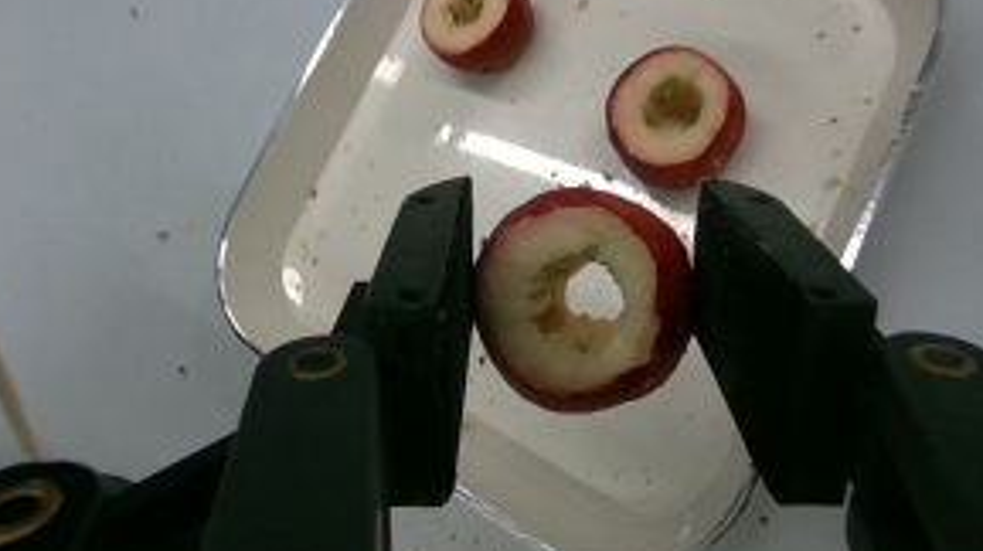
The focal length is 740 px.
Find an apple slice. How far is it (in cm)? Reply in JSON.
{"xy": [579, 362], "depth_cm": 8.1}
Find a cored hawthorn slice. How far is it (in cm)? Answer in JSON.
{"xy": [675, 113], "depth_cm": 16.4}
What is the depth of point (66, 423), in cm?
23.3
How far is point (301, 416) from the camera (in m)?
0.060
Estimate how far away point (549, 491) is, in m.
0.162
